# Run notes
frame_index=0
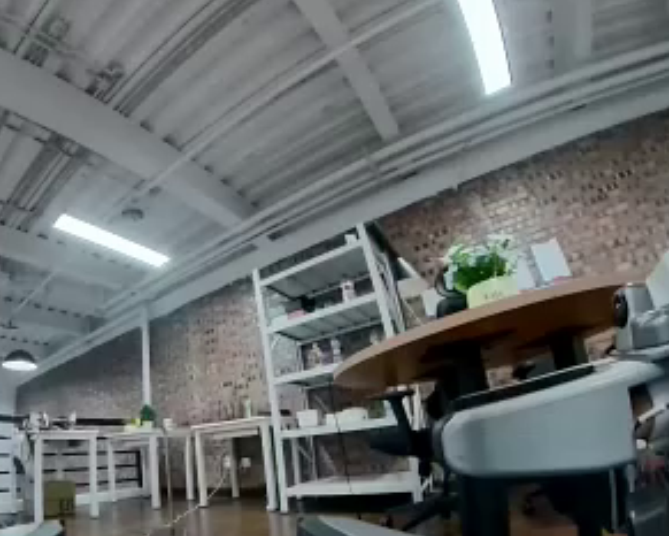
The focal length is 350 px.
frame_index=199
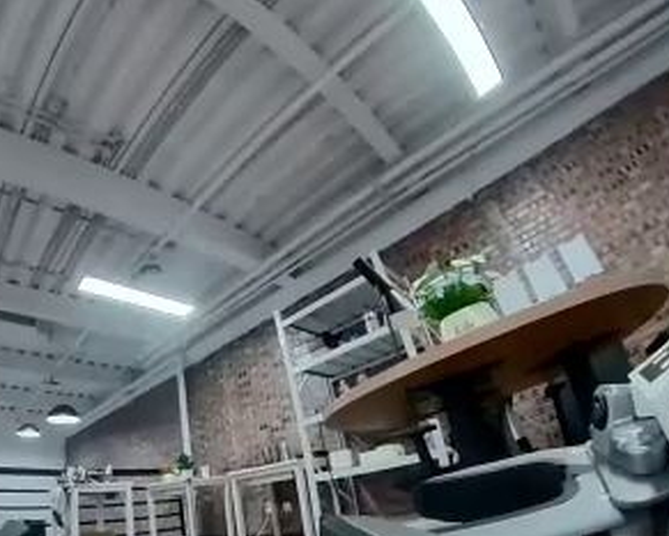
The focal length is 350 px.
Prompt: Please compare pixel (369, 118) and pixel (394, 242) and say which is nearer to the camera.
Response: pixel (369, 118)

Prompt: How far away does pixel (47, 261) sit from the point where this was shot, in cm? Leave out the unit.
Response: 274

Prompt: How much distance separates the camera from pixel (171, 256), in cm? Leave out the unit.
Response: 341

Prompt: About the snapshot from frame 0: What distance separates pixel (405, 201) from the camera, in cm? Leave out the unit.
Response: 345

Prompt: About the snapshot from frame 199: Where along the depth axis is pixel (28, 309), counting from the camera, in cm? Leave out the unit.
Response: 275

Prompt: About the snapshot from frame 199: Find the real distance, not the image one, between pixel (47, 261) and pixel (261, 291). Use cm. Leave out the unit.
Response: 236

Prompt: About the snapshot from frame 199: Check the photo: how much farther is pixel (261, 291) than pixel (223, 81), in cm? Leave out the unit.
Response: 158

